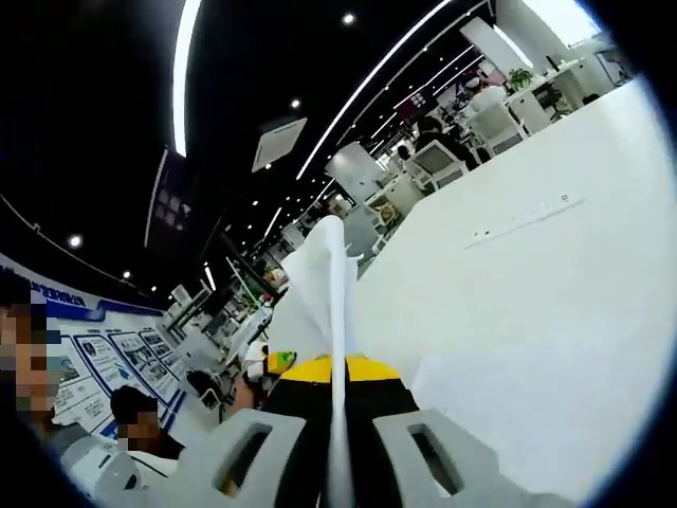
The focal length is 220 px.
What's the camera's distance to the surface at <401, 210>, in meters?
3.588
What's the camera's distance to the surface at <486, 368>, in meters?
0.188
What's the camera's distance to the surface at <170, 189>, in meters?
0.639
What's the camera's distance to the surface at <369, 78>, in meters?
3.012
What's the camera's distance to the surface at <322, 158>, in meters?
5.320
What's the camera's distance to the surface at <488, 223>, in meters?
0.417
